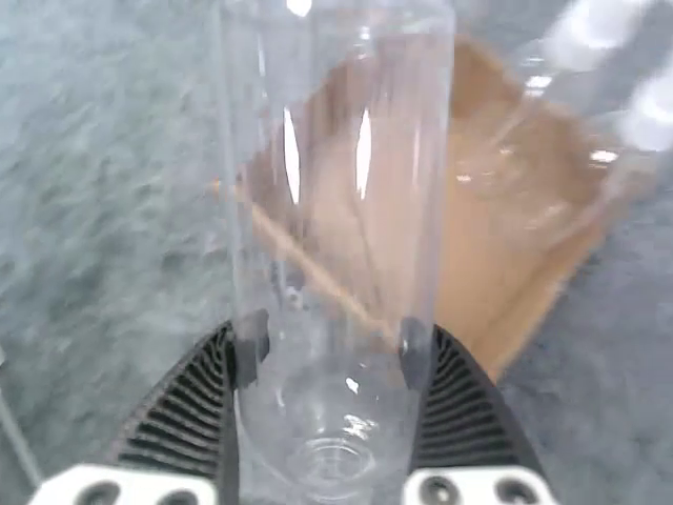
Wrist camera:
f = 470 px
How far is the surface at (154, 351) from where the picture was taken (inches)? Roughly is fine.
10 inches
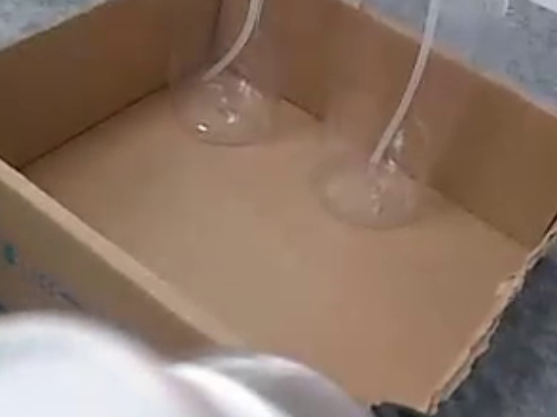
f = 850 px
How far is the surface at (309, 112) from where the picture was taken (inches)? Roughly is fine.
13 inches
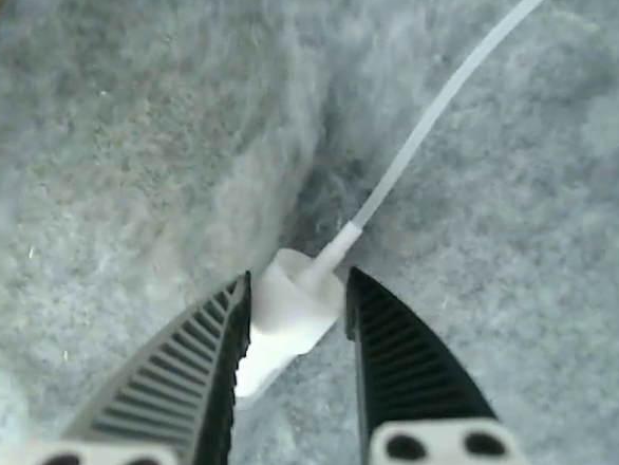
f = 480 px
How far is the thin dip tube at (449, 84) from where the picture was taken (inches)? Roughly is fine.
5 inches
